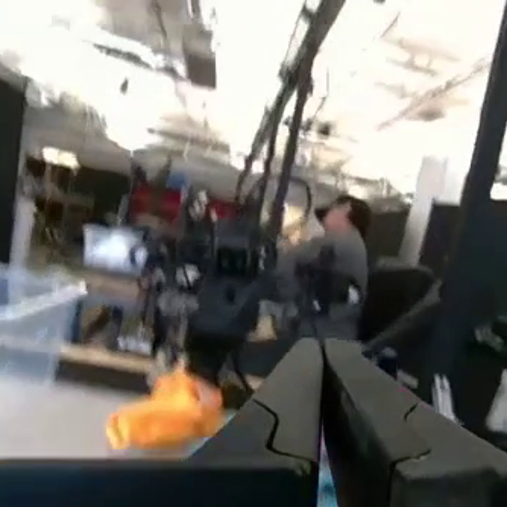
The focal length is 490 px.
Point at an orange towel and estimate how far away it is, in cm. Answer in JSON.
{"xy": [176, 416], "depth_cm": 58.9}
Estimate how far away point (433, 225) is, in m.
3.80
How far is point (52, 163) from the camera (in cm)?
481.6
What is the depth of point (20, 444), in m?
0.53
